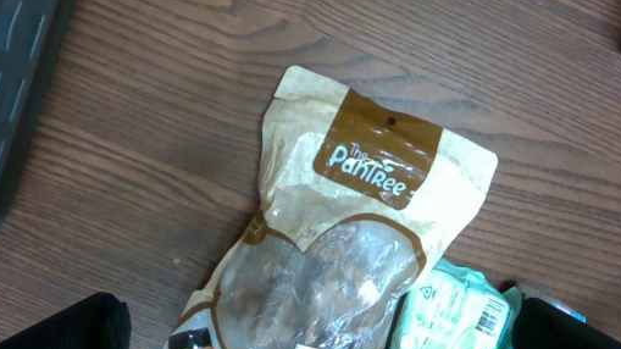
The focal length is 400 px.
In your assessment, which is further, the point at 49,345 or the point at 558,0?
the point at 558,0

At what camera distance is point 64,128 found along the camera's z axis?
26.6 cm

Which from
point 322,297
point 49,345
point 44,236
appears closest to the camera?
point 49,345

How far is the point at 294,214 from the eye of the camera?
24.3 centimetres

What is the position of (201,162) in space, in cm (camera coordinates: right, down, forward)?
(-7.4, -0.8, 27.3)

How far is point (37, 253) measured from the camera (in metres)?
0.269

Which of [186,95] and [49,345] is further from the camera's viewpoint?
[186,95]

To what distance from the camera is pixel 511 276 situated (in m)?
0.292

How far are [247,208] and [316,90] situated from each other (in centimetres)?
9.3

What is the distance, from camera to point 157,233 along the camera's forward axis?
0.273 m

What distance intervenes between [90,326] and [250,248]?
162mm

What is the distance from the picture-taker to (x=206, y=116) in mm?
271

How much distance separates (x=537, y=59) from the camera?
28.5 centimetres

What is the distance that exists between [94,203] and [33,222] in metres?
0.043

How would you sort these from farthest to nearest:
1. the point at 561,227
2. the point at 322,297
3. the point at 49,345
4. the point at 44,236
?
the point at 561,227, the point at 44,236, the point at 322,297, the point at 49,345

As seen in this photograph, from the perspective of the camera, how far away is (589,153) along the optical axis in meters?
0.291

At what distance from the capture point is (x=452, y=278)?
272mm

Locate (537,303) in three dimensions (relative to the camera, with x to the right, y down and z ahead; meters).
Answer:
(0.051, 0.029, 0.087)

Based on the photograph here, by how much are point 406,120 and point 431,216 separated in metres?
0.066

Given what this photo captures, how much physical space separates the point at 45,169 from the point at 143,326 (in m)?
0.126

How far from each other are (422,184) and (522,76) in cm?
11.7

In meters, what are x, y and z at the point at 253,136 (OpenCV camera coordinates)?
(-0.039, -0.026, 0.274)
